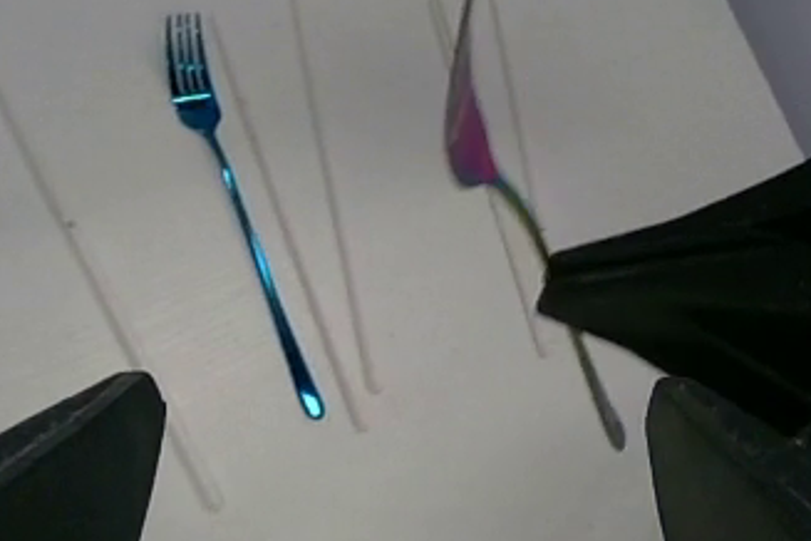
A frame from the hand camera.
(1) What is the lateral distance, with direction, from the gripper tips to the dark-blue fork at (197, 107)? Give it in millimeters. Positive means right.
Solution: -119
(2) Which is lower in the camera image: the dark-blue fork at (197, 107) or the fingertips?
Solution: The fingertips.
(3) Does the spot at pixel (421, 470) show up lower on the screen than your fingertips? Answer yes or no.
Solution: Yes.
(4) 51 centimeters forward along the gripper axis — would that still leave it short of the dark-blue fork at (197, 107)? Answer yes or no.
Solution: No.
